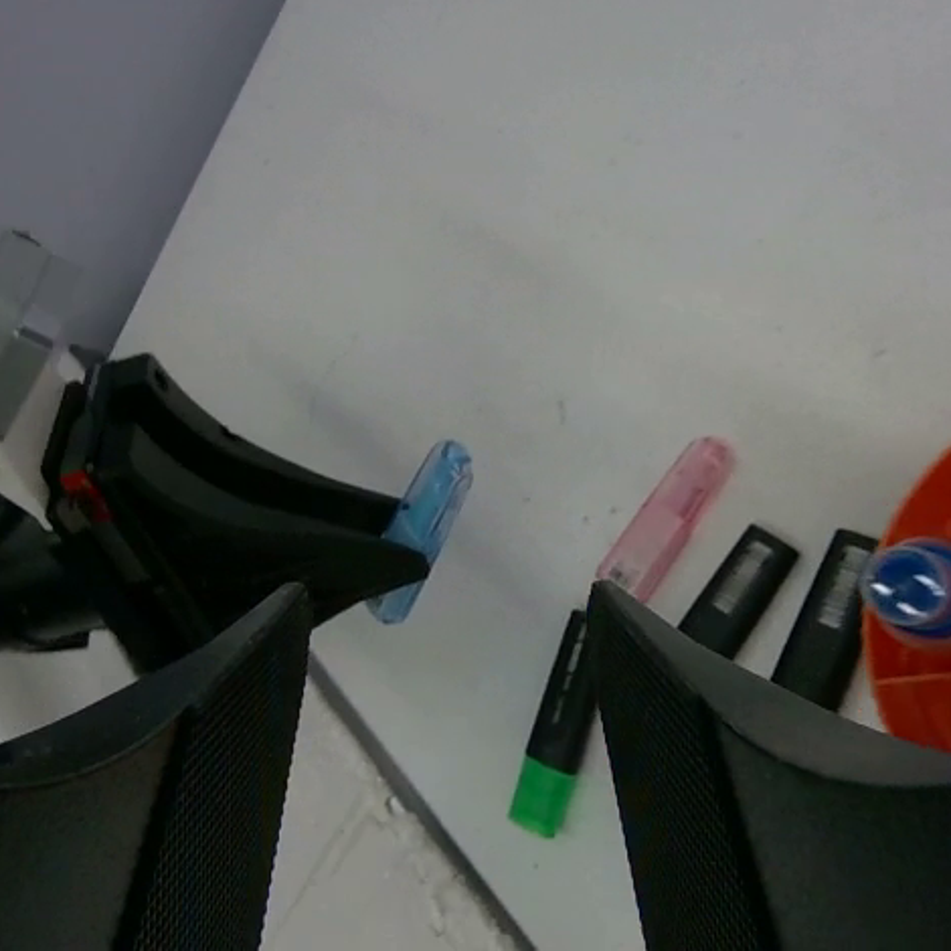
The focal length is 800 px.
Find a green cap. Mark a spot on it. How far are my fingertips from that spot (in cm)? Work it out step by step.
Where the fingertips would meet: at (449, 573), depth ≈ 14.9 cm
Green cap: at (543, 798), depth ≈ 37.0 cm
Forward = object depth − fingertip depth = 37.0 − 14.9 = 22.1 cm
Right of the fingertips ≈ 4.1 cm
Down from the fingertips ≈ 13.1 cm
Distance = √(forward² + right² + down²) = √(22.1² + 4.1² + 13.1²) = 26.0 cm
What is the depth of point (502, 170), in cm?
46.3
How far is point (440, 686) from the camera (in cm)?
43.2
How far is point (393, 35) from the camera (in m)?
0.542
